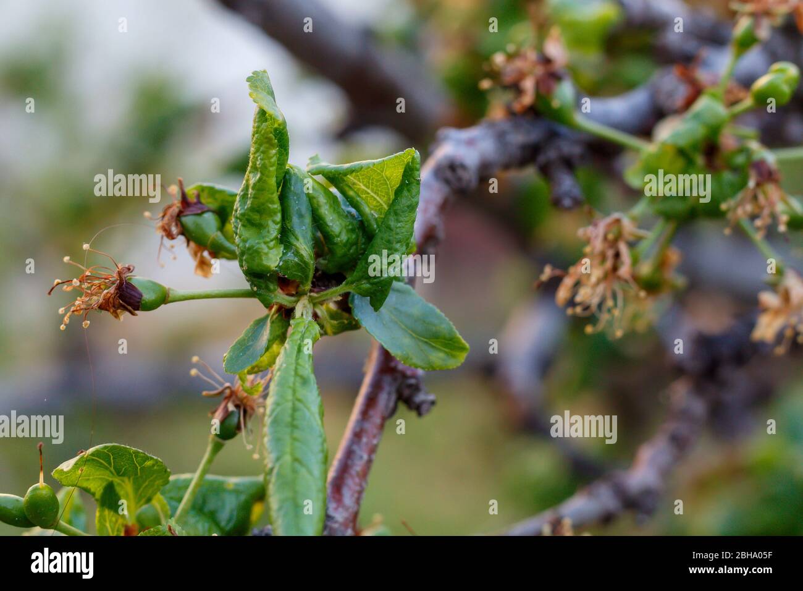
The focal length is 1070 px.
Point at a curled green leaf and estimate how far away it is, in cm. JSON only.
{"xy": [261, 193], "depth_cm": 16.5}
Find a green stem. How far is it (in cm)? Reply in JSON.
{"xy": [221, 294], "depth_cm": 17.4}
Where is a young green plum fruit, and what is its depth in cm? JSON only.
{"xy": [41, 502], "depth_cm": 17.3}
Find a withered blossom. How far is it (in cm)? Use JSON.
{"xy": [609, 277], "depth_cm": 22.9}
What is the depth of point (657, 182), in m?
0.229
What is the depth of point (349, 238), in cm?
17.6
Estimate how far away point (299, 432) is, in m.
0.158
